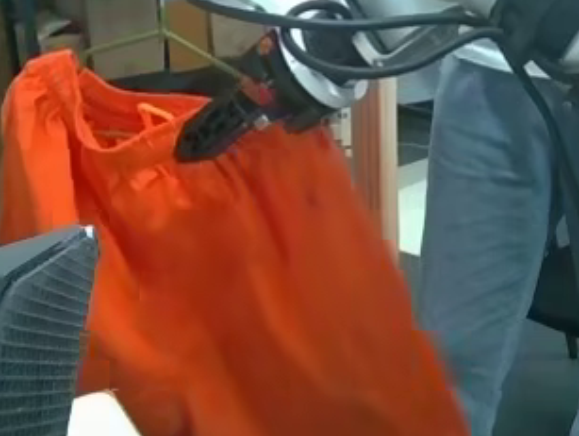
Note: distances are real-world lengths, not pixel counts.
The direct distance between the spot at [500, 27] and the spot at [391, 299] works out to 9.7 inches.
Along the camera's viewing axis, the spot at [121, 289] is 22.3 inches out.
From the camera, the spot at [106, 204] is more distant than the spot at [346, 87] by 5.3 inches.
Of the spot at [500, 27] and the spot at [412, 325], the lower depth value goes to the spot at [500, 27].
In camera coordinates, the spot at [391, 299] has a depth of 21.6 inches.
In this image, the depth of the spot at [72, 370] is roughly 3.9 inches.
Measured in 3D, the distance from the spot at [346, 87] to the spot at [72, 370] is 13.9 inches.
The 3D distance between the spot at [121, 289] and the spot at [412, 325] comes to 8.6 inches.
